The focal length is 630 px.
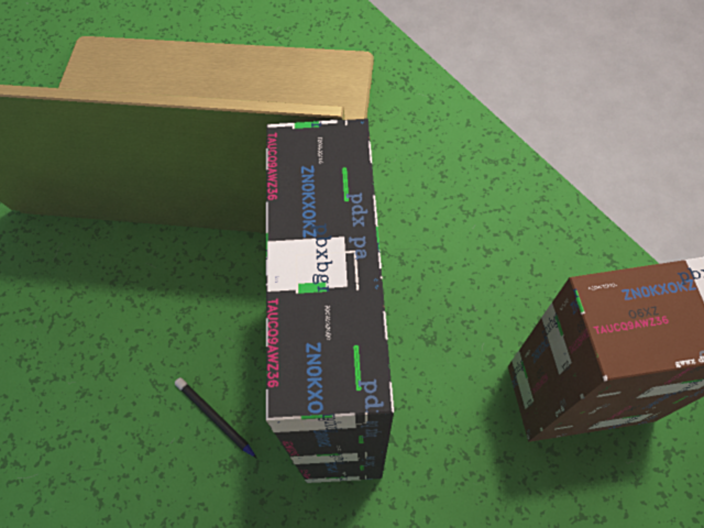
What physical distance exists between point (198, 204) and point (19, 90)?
0.158 meters

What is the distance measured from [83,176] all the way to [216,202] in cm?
9.9

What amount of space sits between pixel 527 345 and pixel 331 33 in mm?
388

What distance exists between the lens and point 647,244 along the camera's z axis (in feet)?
4.731

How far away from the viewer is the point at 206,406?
471mm

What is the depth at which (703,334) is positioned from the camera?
0.325m

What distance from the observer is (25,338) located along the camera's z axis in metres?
0.505

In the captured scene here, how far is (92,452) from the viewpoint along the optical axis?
1.524 feet

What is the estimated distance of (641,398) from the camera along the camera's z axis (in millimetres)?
375

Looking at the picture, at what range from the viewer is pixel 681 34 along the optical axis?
67.63 inches

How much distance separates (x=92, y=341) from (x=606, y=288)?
0.385 m

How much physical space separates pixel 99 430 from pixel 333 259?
282 mm

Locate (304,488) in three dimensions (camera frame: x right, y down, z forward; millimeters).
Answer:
(-34, 161, 451)

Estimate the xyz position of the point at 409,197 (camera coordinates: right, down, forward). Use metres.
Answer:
(0.051, -0.059, 0.557)

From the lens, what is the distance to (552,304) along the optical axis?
0.371 meters

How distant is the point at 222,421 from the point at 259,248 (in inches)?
5.90

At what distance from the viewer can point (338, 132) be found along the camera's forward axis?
0.330 meters

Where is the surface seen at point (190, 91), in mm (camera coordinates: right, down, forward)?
(-154, -165, 599)
